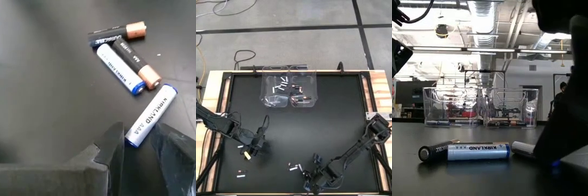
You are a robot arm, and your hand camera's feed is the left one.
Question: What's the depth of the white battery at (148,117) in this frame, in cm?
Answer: 9.7 cm

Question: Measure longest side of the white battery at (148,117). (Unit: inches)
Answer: 1.6 in

